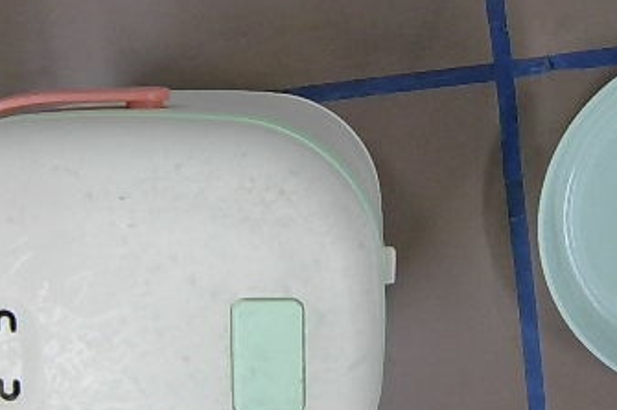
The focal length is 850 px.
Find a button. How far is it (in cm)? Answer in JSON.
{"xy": [267, 357], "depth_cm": 30.2}
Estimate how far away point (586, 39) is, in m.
0.465
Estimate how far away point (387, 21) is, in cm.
46.7
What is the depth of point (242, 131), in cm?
30.6
